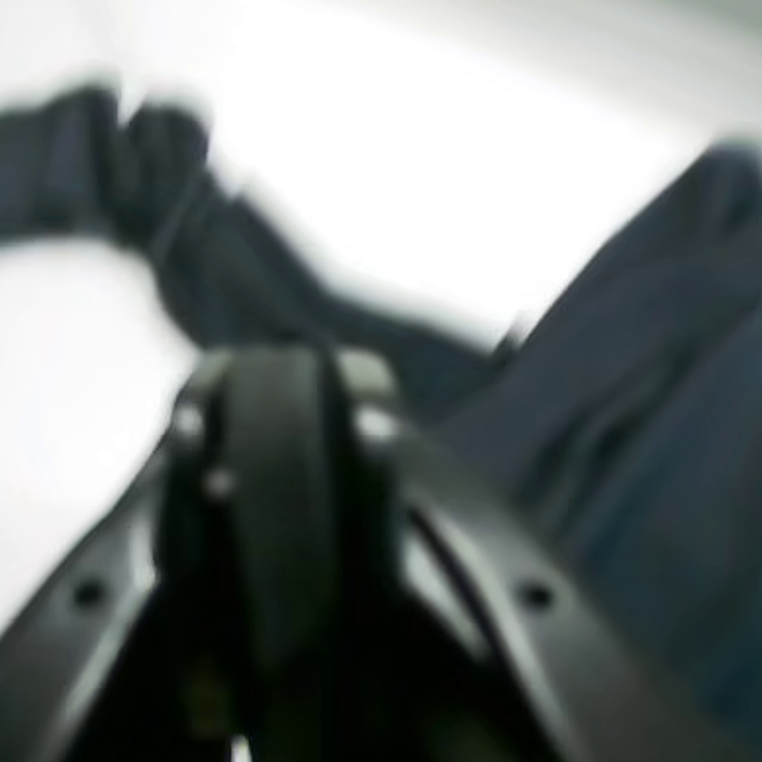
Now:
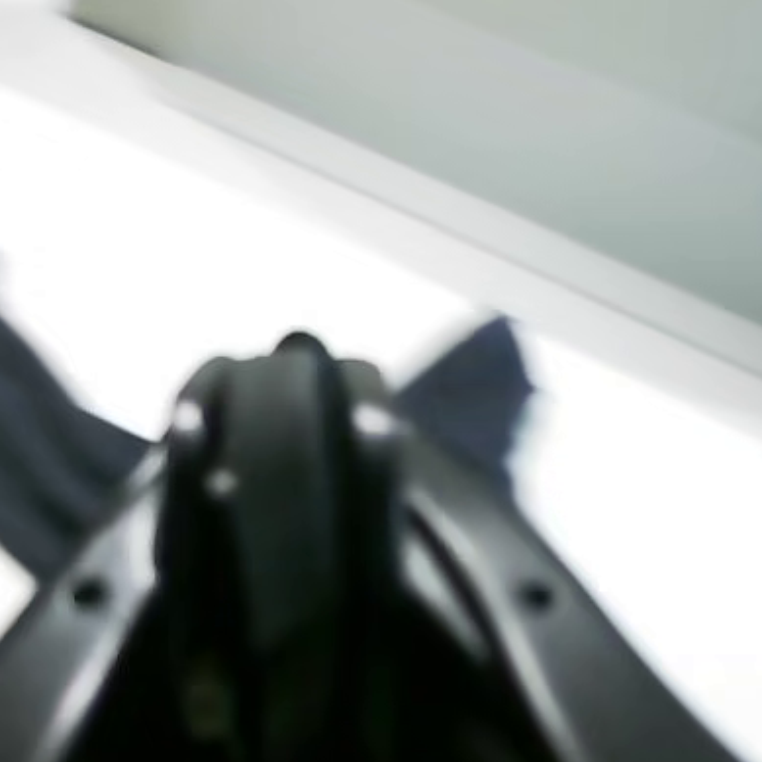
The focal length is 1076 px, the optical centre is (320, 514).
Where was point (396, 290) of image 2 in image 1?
[631, 129]
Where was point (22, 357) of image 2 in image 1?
[247, 220]
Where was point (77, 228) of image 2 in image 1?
[287, 84]
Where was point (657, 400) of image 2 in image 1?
out of view
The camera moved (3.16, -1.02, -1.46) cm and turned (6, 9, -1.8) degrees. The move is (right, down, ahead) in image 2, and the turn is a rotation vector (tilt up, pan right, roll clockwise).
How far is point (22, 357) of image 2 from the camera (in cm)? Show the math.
Match in image 1: (247, 220)
Lens distortion: small
Corrected for the turn = (247, 220) rotated by (-6, -9, 1.8) degrees = (85, 328)
Shift in x = 85 - 22 = 63 px
Pixels from centre = 85 - 320 = -235 px
Depth = (focal length * move right - pixels from centre * move ahead) / shift = (1076 * 3.16 - (-235) * (-1.46)) / 63 = (3400.16 - 343.1) / 63 = 3057.06 / 63 = 48.5 cm
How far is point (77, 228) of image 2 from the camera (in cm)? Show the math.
Match in image 1: (287, 84)
Lens distortion: small
Corrected for the turn = (287, 84) rotated by (-6, -9, 1.8) degrees = (131, 201)
Shift in x = 131 - 77 = 54 px
Pixels from centre = 131 - 320 = -189 px
Depth = (focal length * move right - pixels from centre * move ahead) / shift = (1076 * 3.16 - (-189) * (-1.46)) / 54 = (3400.16 - 275.94) / 54 = 3124.22 / 54 = 57.9 cm
